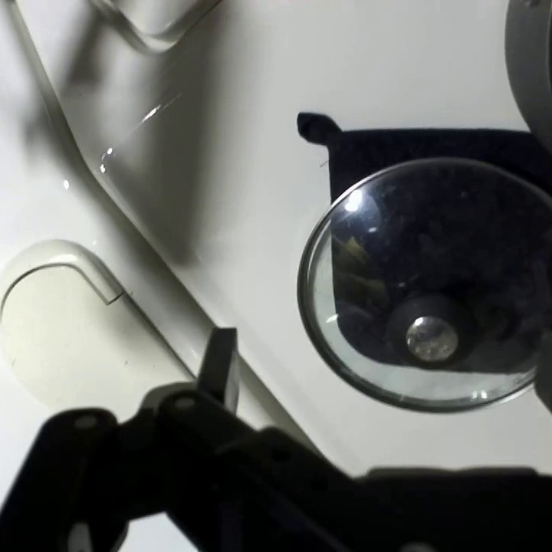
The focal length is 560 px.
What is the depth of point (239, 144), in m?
0.370
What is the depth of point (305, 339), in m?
0.418
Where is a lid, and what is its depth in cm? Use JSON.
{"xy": [442, 273], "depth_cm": 37.0}
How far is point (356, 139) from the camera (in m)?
0.353
